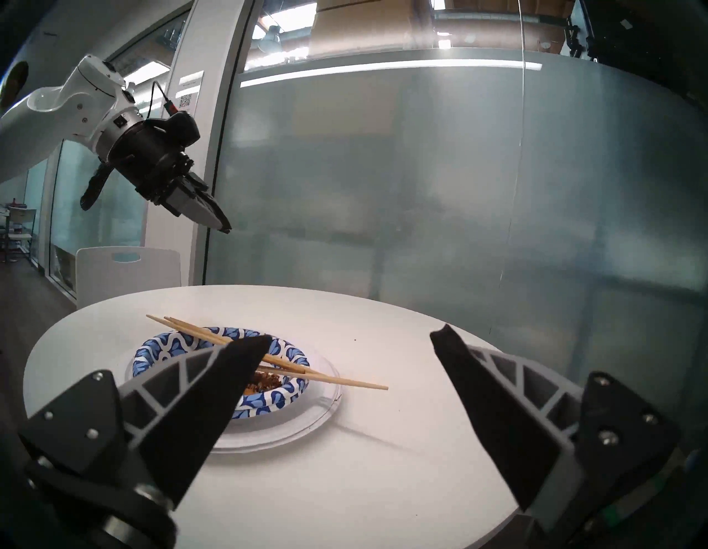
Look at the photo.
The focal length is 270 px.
Question: does point (x=305, y=112) sit further than 560mm away from the lens
True or false?
Answer: true

Question: what's the real distance point (x=106, y=354) to point (x=241, y=473)
(Unit: millimeters)
Answer: 283mm

Question: Am I right that point (x=106, y=354) is closer to the camera than point (x=327, y=304), or not? True or false?
Answer: true

Question: From the camera's viewpoint, is point (x=351, y=169) closer in than point (x=253, y=274)? True or false?
Answer: true

Question: Which is closest to the camera between point (x=241, y=473) and point (x=172, y=436)?
Answer: point (x=172, y=436)

Question: Distance between point (x=351, y=169) and point (x=305, y=112) please
(Unit: millimeters)
Answer: 353mm

